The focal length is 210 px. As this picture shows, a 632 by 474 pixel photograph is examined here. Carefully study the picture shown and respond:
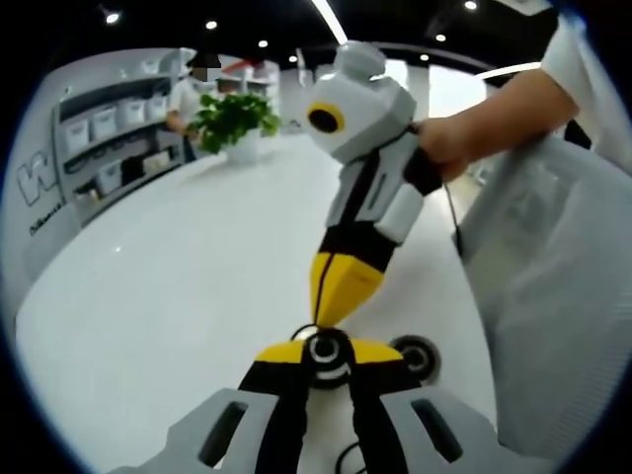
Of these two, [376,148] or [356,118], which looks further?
[376,148]

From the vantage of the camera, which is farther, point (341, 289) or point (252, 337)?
point (252, 337)

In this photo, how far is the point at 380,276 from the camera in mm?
116

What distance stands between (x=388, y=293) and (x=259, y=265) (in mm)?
139

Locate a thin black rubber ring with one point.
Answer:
(303, 332)

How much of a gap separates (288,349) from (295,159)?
68.5 centimetres

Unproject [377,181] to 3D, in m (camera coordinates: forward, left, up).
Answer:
(0.125, -0.034, 0.038)

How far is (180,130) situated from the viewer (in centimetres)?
101.1

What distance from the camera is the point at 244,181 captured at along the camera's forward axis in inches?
20.05

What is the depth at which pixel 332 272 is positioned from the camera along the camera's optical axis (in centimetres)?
12.2

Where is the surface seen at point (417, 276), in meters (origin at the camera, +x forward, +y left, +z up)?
(0.198, -0.096, -0.034)

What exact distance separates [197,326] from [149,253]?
202mm

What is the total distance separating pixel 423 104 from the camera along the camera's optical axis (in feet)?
11.765

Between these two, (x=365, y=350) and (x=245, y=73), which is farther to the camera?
(x=245, y=73)

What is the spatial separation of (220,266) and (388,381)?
0.217 m

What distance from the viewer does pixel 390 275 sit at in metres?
0.202

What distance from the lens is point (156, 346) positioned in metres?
0.130

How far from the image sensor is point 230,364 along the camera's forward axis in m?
0.128
